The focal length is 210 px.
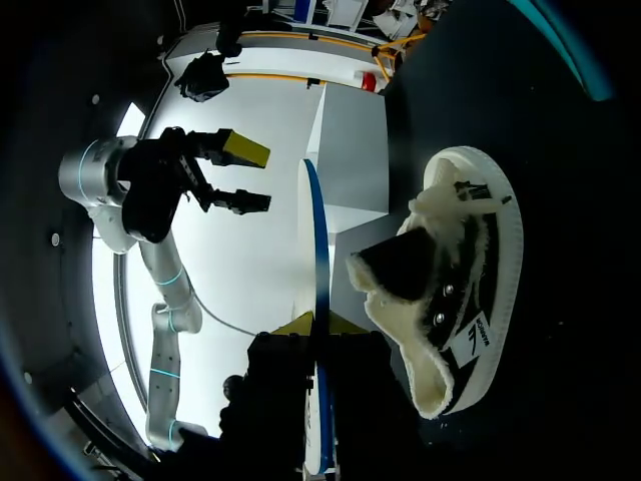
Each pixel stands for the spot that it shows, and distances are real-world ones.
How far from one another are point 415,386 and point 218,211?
171.2 centimetres

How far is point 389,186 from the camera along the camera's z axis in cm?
38.1

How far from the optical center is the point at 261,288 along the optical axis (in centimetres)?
158.8

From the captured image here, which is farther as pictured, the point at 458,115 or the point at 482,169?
the point at 458,115

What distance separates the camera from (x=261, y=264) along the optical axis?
1.600 meters

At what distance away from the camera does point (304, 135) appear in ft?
5.607

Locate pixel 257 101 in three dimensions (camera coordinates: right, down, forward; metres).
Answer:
(-0.609, -1.303, 1.653)

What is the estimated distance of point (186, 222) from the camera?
150.3 cm

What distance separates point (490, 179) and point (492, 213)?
0.101 ft

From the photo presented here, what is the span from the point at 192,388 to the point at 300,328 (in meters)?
2.286

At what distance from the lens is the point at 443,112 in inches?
8.50

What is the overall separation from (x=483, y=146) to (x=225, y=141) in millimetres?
244

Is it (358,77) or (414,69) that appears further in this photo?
(358,77)

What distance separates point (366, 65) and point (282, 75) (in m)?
1.100

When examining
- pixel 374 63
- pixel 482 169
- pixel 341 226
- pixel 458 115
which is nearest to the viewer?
pixel 482 169

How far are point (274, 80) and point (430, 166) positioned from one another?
2.249 m

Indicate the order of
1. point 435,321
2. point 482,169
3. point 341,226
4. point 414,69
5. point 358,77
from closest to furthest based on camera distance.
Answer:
point 435,321 < point 482,169 < point 414,69 < point 341,226 < point 358,77

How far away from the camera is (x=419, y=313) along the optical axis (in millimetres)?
109

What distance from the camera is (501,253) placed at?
11.2 centimetres

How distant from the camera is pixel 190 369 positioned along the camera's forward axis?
55.09 inches

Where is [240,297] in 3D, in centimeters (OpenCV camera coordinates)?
(-64.2, 46.9, 155.3)

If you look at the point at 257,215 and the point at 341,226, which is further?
the point at 257,215

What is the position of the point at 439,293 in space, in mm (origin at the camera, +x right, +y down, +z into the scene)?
(70, 33, 110)
